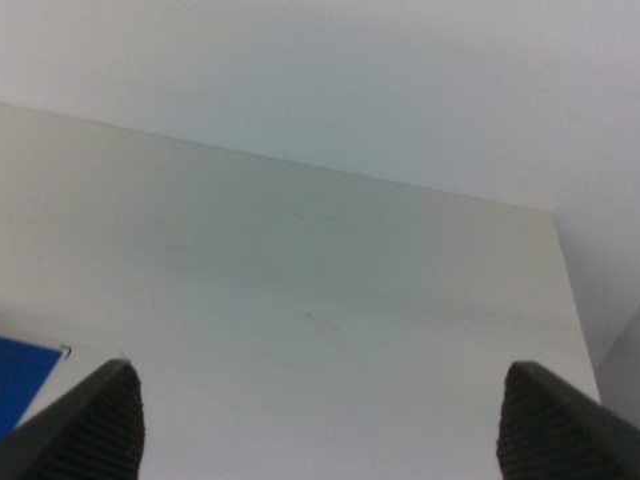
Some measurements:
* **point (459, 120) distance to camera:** 61 cm
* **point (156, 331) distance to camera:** 45 cm
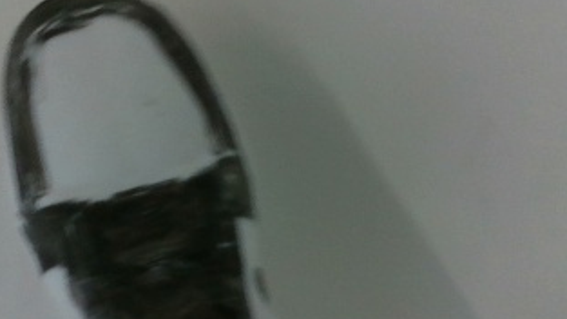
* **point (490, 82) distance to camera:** 24 cm
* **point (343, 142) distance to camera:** 23 cm
